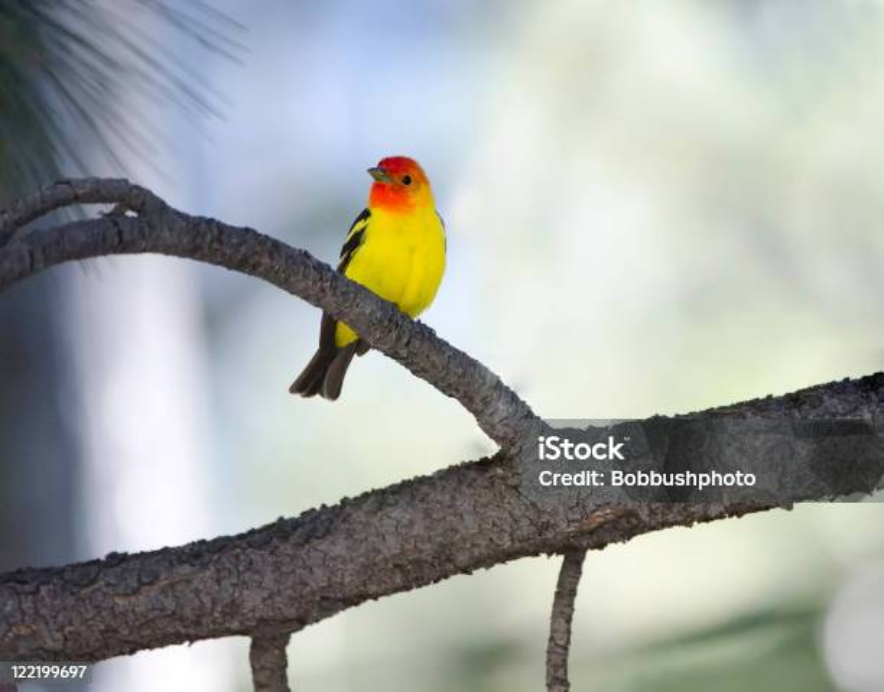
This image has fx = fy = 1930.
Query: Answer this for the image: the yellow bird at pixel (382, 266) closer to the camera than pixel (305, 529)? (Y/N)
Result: N
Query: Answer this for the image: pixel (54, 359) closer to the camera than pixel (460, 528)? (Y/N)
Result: N
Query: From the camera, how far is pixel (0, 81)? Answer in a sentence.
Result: The depth of pixel (0, 81) is 91.8 cm.
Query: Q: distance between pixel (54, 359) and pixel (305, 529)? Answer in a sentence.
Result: In the real scene, pixel (54, 359) and pixel (305, 529) are separated by 65.6 cm, point to point.
